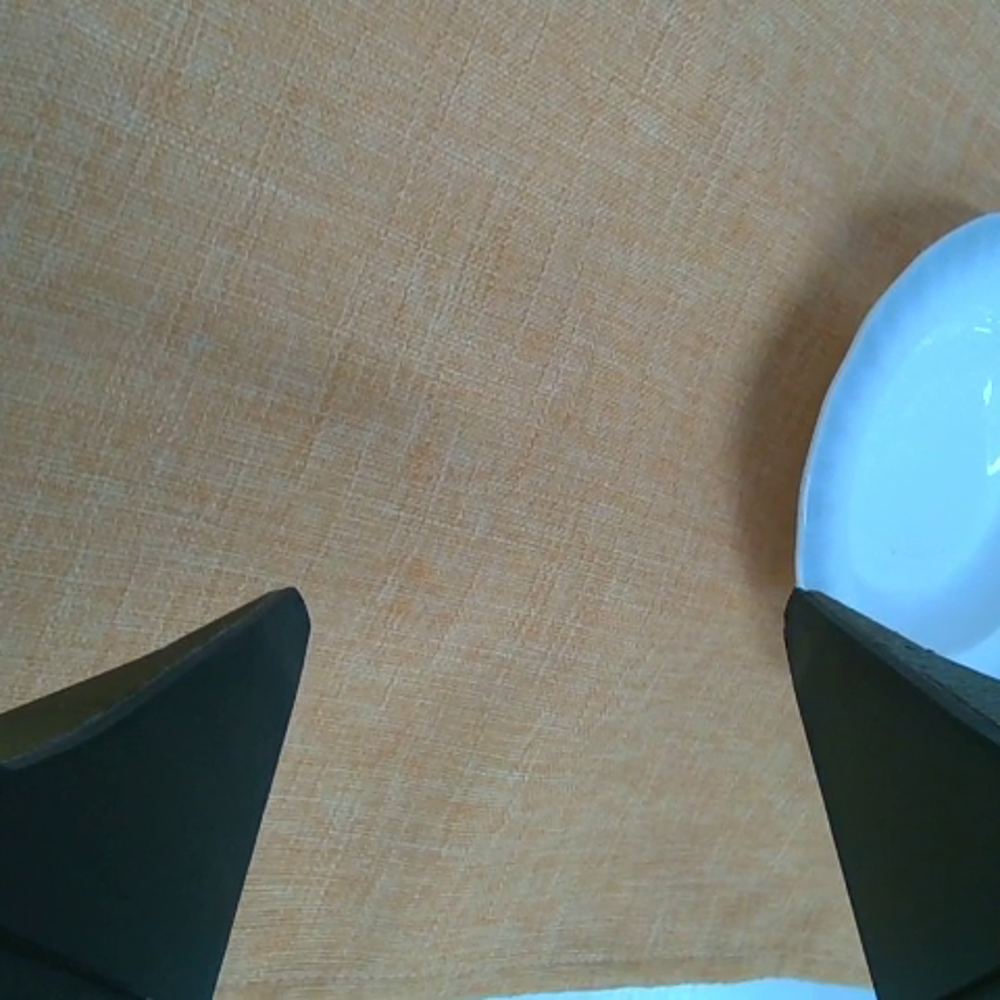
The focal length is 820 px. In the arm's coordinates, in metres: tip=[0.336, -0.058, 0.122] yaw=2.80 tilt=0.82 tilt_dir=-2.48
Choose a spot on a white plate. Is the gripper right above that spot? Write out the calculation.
White plate: pixel (969, 490)
Where the gripper would land: (394, 443)
Error right in the picture ~ 0.218 m
Error up in the picture ~ -0.042 m
Picture right, in the arm's axes = (cos(yaw), sin(yaw)) = (cos(2.80), sin(2.80)) = (-0.942, 0.335)
Picture up, in the arm's axes = (-sin(yaw), cos(yaw)) = (-0.335, -0.942)
Move = error right * picture right + error up * picture up = 0.218 * (-0.942, 0.335) + (-0.042) * (-0.335, -0.942) = (-0.191, 0.113) m
New position = tip + move = (0.336, -0.058) + (-0.191, 0.113) = (0.145, 0.055) m
Distance to move = sqrt((-0.191)**2 + 0.113**2) = 0.222 m
Lined up (within 0.02 m)? 0.222 >= 0.02, so no
